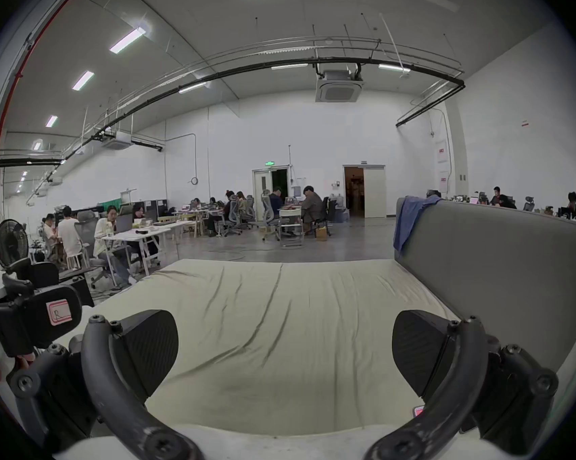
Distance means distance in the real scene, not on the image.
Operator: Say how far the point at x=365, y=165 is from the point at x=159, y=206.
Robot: It's about 897.5 cm.
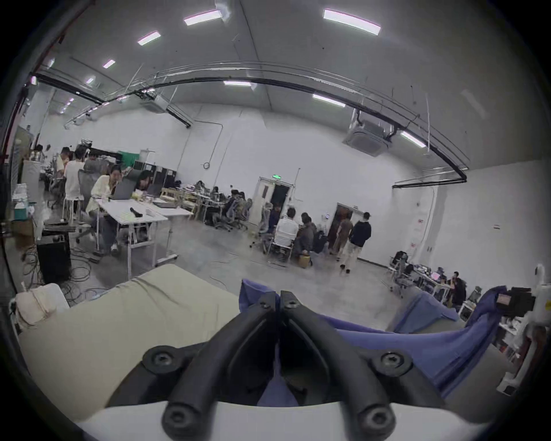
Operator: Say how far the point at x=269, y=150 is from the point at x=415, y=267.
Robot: It's about 736.5 cm.
